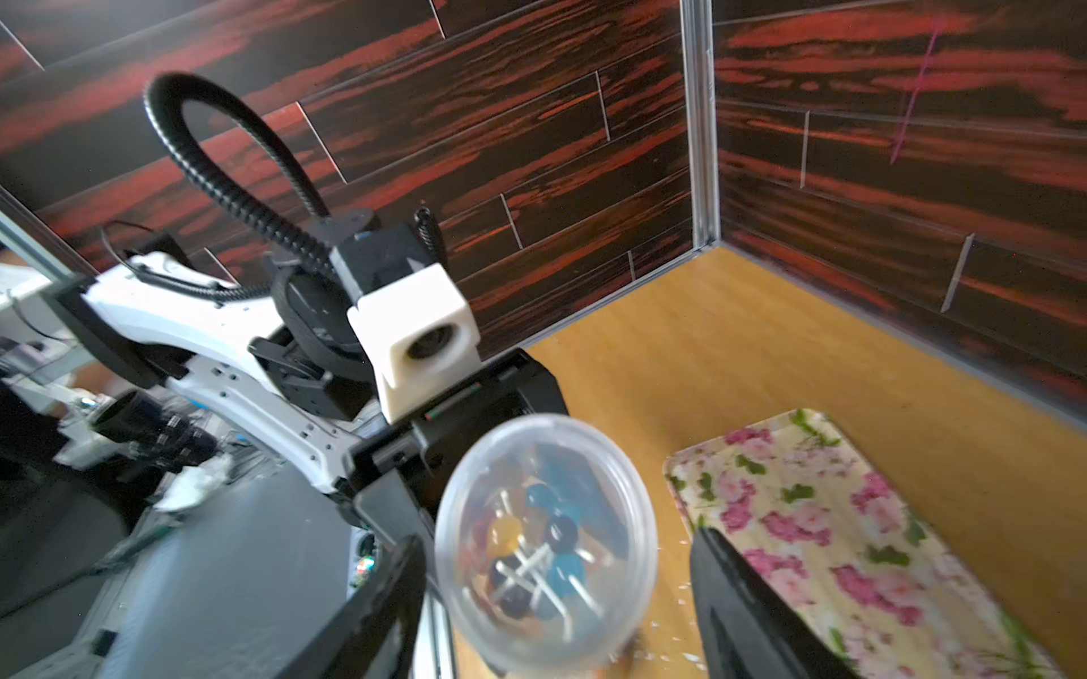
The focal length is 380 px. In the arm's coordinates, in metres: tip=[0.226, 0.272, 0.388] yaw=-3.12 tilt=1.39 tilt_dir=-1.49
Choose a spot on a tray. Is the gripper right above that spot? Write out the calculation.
Tray: at (822, 529)
Where the gripper would land: below the picture
Offset right in the picture ≈ 0.193 m
Offset up in the picture ≈ 0.162 m
Picture right, in the arm's axes = (cos(yaw), sin(yaw)) = (cos(-3.12), sin(-3.12)) = (-1.000, -0.022)
Picture up, in the arm's axes = (-sin(yaw), cos(yaw)) = (0.022, -1.000)
Move = offset right · picture right + offset up · picture up = 0.193 · (-1.000, -0.022) + 0.162 · (0.022, -1.000) = (-0.189, -0.166) m
New position = tip + move = (0.226, 0.272) + (-0.189, -0.166) = (0.037, 0.106) m
Distance to move = √((-0.189)² + (-0.166)²) = 0.252 m
Lined up (within 0.02 m)? 0.252 ≥ 0.02, so no
